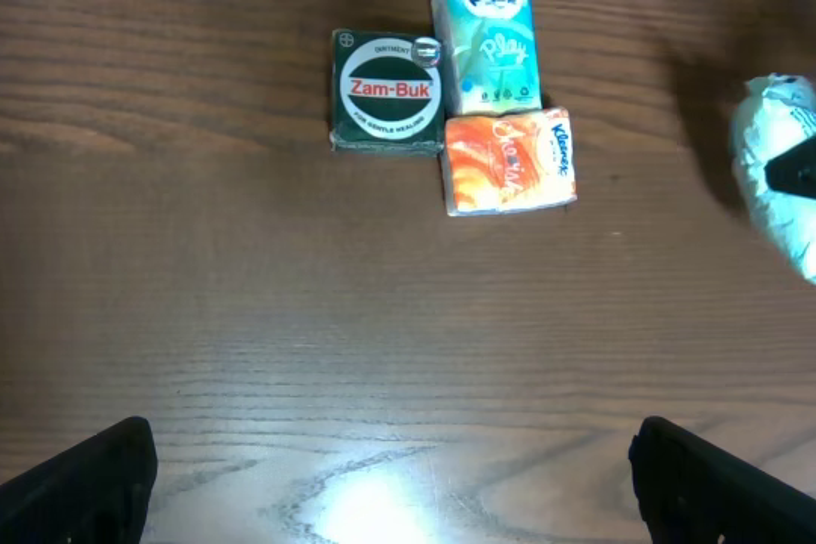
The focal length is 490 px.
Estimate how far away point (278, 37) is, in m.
0.285
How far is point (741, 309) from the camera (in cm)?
32.7
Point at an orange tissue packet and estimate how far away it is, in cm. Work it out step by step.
Position in the image: (505, 160)
Edge pixels: (443, 168), (571, 156)
Apparent size = √((571 − 443)² + (168 − 156)²) = 129 px
Actual size ≈ 7.3 cm
Distance = focal length × actual size / apparent size = 490 × 7.3 / 129 = 27.7 cm
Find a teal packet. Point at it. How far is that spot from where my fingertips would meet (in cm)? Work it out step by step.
Where the fingertips would meet: pixel (386, 447), depth ≈ 9.5 cm
Teal packet: pixel (482, 27), depth ≈ 26.7 cm
Ahead = object depth − fingertip depth = 26.7 − 9.5 = 17.2 cm
Right of the fingertips ≈ 5.1 cm
Down from the fingertips ≈ -16.8 cm
Straight-line distance = √(ahead² + right² + down²) = √(17.2² + 5.1² + (-16.8)²) = 24.6 cm
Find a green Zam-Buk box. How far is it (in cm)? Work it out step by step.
Position in the image: (389, 108)
Edge pixels: (387, 153), (389, 33)
Apparent size = √((389 − 387)² + (153 − 33)²) = 120 px
Actual size ≈ 6.5 cm
Distance = focal length × actual size / apparent size = 490 × 6.5 / 120 = 26.5 cm
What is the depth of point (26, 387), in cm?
27.4
